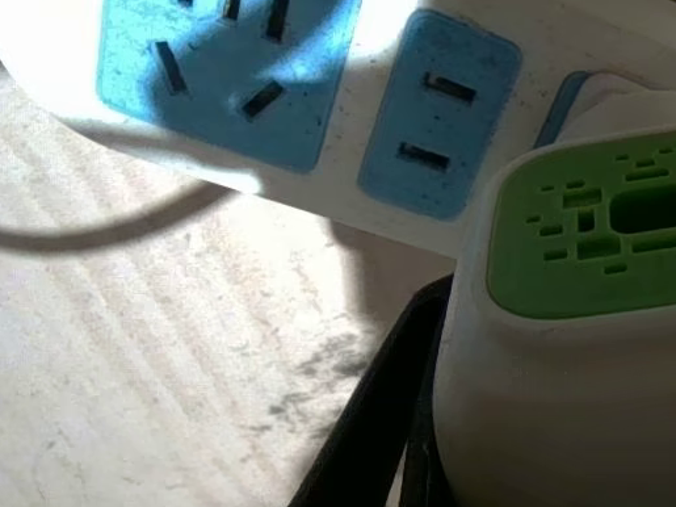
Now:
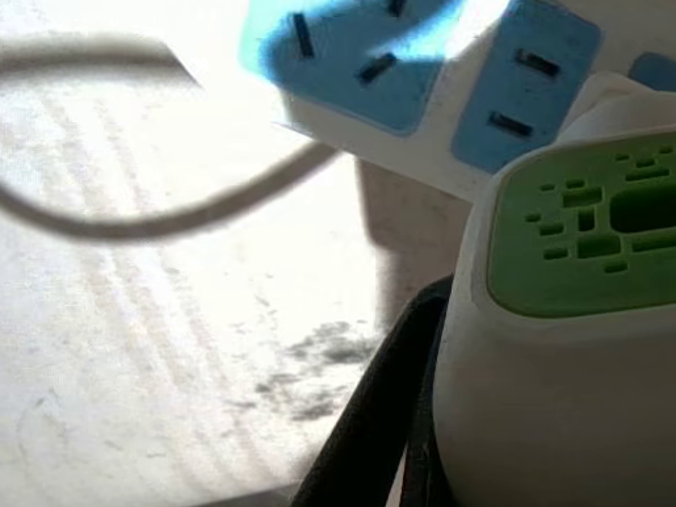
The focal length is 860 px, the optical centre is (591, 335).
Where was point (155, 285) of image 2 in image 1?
[149, 316]
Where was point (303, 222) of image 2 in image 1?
[294, 235]
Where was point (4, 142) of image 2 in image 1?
out of view
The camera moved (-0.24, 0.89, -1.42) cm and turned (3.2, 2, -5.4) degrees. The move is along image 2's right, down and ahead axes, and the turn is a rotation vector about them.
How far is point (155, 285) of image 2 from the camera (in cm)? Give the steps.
In image 1: (149, 316)
Lens distortion: small
Corrected for the turn = (149, 316) rotated by (-3.2, -2, 5.4) degrees = (112, 320)
Disparity in x = 112 - 155 = -43 px
Pixels from centre = 112 - 591 = -479 px
Depth = (focal length * move right - pixels from centre * move ahead) / disparity = (860 * (-0.24) - (-479) * (-1.42)) / (-43) = (-206.4 - 680.18) / (-43) = -886.58 / (-43) = 20.6 cm
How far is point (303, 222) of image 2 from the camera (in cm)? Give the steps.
In image 1: (294, 235)
Lens distortion: small
Corrected for the turn = (294, 235) rotated by (-3.2, -2, 5.4) degrees = (270, 253)
Disparity in x = 270 - 303 = -33 px
Pixels from centre = 270 - 591 = -321 px
Depth = (focal length * move right - pixels from centre * move ahead) / disparity = (860 * (-0.24) - (-321) * (-1.42)) / (-33) = (-206.4 - 455.82) / (-33) = -662.22 / (-33) = 20.1 cm
